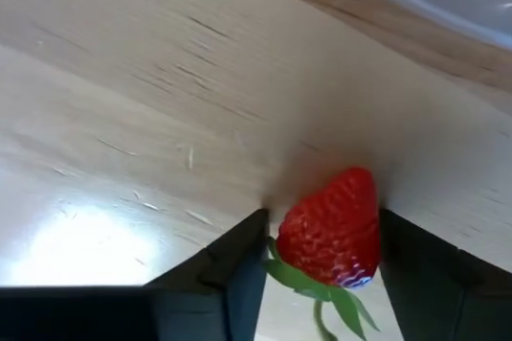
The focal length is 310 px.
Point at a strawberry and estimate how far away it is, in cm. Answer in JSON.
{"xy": [329, 227], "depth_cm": 8.6}
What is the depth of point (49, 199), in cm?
10.4
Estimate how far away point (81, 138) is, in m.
0.091
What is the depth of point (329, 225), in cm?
8.6
